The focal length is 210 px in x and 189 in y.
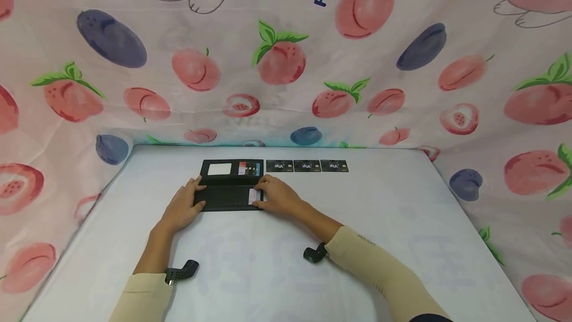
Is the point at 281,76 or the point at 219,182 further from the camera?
the point at 219,182

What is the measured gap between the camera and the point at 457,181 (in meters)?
0.62

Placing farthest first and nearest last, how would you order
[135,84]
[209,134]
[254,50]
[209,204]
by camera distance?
[209,134] → [209,204] → [135,84] → [254,50]

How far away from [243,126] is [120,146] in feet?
1.18

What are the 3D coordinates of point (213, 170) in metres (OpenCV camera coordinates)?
(-0.213, 0.029, 0.641)

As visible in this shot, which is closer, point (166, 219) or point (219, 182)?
point (166, 219)

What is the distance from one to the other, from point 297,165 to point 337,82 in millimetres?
294

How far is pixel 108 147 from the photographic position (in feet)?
1.91

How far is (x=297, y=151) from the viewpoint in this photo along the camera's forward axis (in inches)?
28.67

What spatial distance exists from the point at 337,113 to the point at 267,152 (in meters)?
0.26

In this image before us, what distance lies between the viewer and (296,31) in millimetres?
412

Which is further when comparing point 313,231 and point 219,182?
point 219,182

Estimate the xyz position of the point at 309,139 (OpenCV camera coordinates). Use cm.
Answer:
(8.0, -8.1, 69.9)

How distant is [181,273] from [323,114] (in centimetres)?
52.1

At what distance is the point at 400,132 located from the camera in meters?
0.68

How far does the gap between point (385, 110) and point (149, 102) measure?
61.1 cm

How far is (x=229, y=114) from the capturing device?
1.884 ft

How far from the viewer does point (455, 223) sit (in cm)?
57.0

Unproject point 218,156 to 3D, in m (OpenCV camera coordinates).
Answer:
(-0.212, -0.020, 0.691)

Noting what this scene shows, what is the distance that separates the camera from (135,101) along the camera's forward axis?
504 mm

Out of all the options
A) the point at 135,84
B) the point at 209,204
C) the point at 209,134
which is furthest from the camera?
the point at 209,134

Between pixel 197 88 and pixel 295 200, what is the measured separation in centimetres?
35.9

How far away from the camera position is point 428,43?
0.44m
